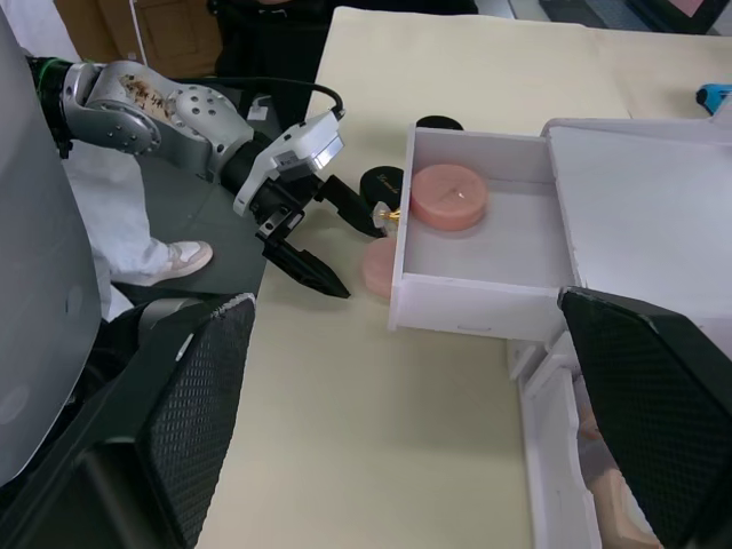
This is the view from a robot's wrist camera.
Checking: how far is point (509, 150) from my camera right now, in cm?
33.4 centimetres.
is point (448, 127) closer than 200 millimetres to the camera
No.
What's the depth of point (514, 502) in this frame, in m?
0.276 metres.
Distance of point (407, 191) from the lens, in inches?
11.3 inches.
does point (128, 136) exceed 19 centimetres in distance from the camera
Yes.
